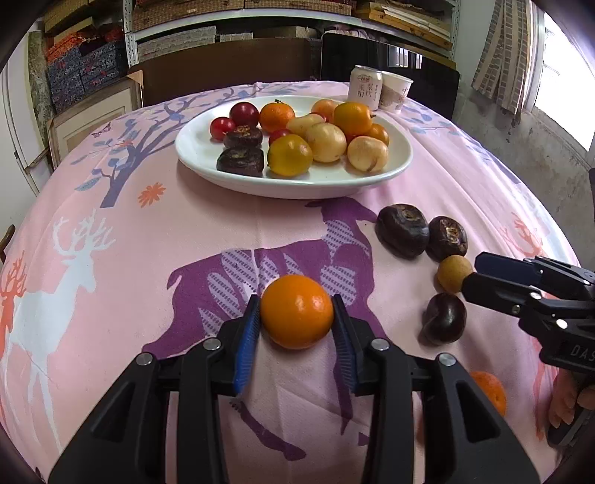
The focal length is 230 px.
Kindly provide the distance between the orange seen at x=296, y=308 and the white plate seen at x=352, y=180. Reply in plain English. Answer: I'd say 0.094 m.
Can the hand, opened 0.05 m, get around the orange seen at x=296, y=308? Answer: Yes
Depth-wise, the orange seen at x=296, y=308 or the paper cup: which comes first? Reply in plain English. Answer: The orange is closest.
